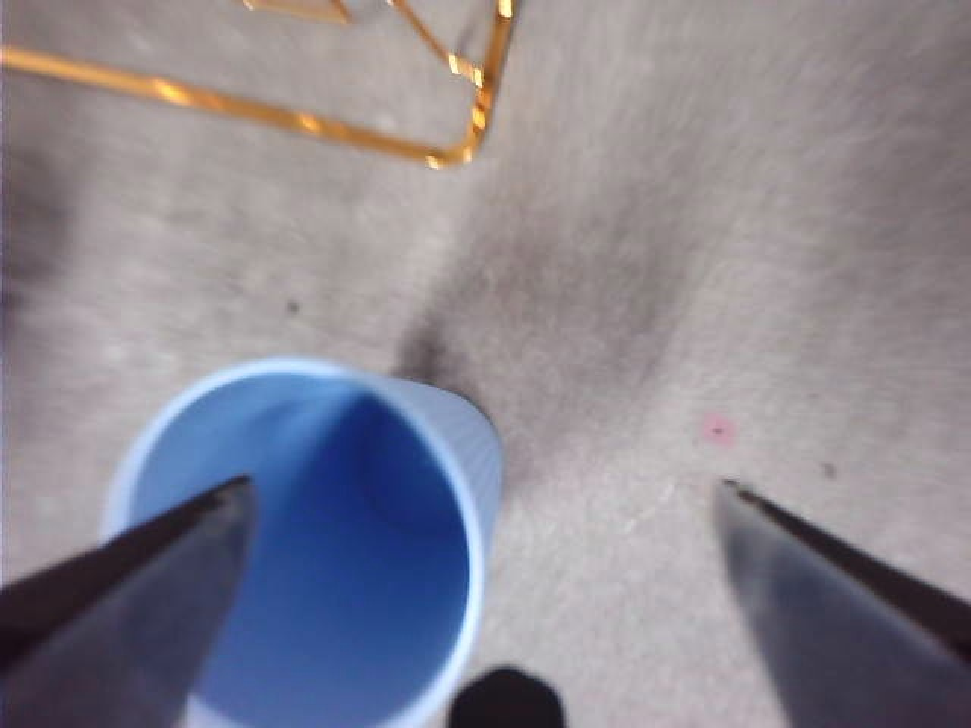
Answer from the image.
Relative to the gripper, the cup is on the left.
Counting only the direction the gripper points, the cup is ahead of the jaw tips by 100 millimeters.
